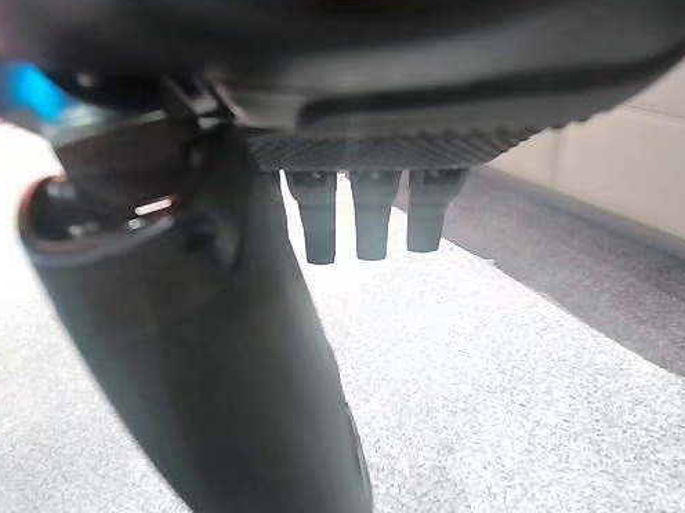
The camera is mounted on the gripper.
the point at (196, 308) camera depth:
5.9 centimeters
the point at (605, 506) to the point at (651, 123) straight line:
36.8 centimeters
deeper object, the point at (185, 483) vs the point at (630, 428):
The point at (630, 428)
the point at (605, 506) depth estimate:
36.3 centimeters
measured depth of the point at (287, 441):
7.2 centimeters
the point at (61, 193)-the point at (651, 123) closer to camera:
The point at (61, 193)
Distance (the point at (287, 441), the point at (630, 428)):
47.1 centimeters
